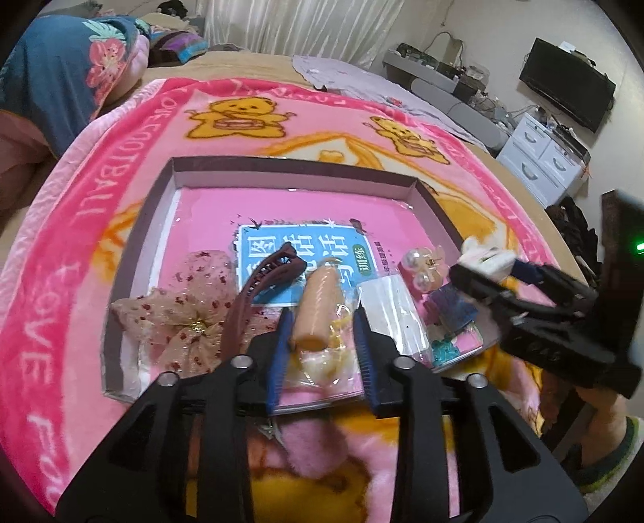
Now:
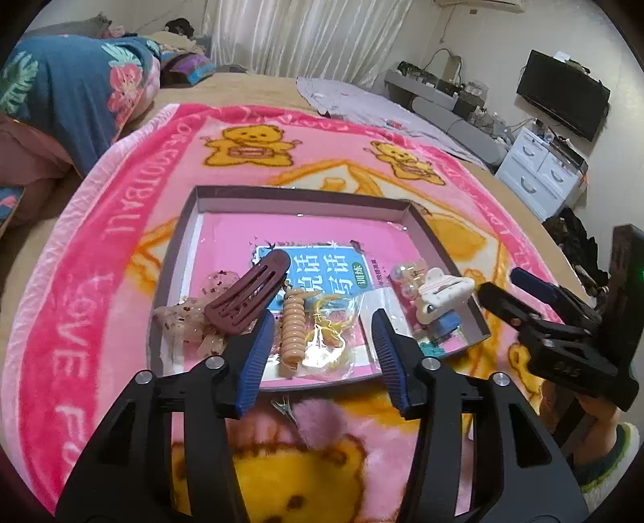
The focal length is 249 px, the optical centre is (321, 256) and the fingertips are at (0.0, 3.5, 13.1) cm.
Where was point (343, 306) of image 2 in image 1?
[343, 298]
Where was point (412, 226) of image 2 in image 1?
[419, 205]
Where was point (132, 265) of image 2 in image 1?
[99, 252]
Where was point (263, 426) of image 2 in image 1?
[249, 450]
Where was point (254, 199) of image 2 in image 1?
[239, 171]
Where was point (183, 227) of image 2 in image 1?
[153, 206]
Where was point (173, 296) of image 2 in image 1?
[138, 287]
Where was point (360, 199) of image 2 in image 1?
[361, 172]
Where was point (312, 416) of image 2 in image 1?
[305, 438]
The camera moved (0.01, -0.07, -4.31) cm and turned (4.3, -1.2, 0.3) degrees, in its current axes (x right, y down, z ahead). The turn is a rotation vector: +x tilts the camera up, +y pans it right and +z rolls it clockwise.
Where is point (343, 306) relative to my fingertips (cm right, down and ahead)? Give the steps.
Same point in image 1: (343, 298)
Lens distortion: small
Corrected for the turn = (343, 298) rotated by (-4.3, 1.2, -0.3) degrees = (349, 317)
Disparity in y = 317 - 306 = 11 px
Pixels from centre = 317 - 256 = 61 px
Depth = (focal length × move down - pixels from centre × move ahead) / disparity = (249 × (-0.07) - 61 × (-4.31)) / 11 = (-17.43 - (-262.91)) / 11 = 245.48 / 11 = 22.3 cm
Right of the camera ≈ 2.1 cm
Down from the camera ≈ 4.6 cm
From the fingertips = (right, down, depth) - fingertips = (2.1, 4.6, 22.3) - (0.0, 3.5, 13.1) = (2.1, 1.1, 9.2) cm
Between the fingers? no
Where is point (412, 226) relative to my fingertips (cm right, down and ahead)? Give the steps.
Same point in image 1: (419, 205)
Lens distortion: too large to triangulate
Depth by eye ≈ 34.1 cm
Right of the camera ≈ 13.3 cm
Down from the camera ≈ -4.3 cm
From the fingertips = (right, down, depth) - fingertips = (13.3, -4.3, 34.1) - (0.0, 3.5, 13.1) = (13.3, -7.8, 21.0) cm
Between the fingers? no
